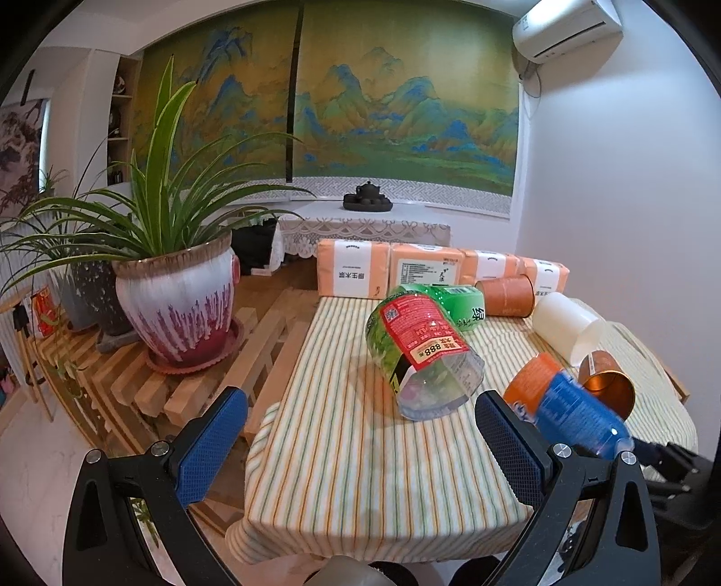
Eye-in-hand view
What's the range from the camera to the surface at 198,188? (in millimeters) 263 mm.
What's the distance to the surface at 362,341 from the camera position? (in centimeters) 34.2 cm.
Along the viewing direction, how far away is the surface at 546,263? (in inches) 16.6 in.
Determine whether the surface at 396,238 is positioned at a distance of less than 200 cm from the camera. Yes.
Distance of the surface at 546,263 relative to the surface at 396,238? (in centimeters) 71.6 cm.
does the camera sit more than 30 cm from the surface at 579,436 No.
